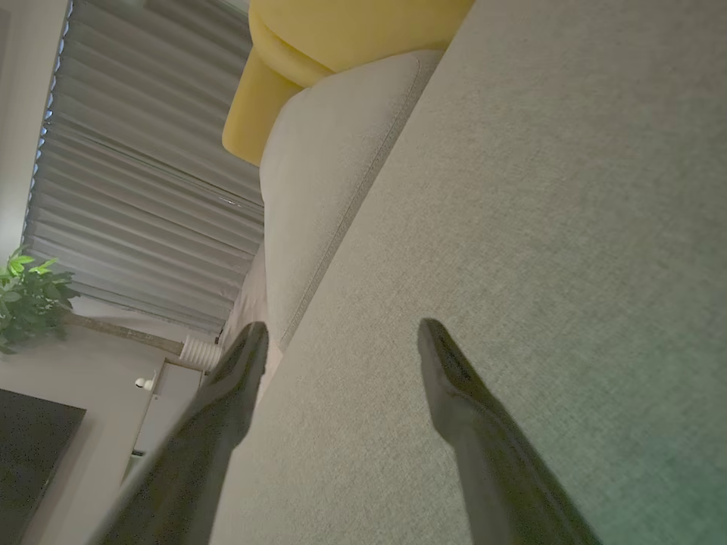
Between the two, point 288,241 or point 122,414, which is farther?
point 122,414

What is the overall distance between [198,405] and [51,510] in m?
2.846

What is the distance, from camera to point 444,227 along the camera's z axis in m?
0.228

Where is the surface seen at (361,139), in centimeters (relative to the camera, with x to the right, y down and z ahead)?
(-0.4, -19.9, 58.0)

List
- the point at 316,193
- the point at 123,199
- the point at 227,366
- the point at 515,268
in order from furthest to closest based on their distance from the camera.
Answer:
the point at 123,199 → the point at 316,193 → the point at 515,268 → the point at 227,366

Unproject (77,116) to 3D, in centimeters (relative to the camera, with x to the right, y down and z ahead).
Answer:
(-237.5, -130.3, 300.4)

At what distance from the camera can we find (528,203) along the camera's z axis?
0.591 feet

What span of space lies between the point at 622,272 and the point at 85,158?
4.038 m

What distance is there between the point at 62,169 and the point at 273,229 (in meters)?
3.364

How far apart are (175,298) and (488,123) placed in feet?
13.632

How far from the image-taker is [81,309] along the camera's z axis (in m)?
3.255

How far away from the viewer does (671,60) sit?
14.8cm

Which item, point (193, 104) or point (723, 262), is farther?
point (193, 104)

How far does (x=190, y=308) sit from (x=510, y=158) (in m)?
4.211

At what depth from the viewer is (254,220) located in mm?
3699

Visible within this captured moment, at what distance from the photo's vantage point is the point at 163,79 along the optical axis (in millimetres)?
3069

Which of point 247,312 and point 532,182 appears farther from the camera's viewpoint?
point 247,312

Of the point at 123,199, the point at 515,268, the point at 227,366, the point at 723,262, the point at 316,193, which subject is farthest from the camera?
the point at 123,199

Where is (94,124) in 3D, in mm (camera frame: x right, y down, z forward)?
(-2267, -1255, 3060)

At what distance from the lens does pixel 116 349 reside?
3.198 m

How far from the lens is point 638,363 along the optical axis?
0.385 feet

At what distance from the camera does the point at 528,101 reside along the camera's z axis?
0.211 m

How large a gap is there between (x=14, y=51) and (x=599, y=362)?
4.143 m
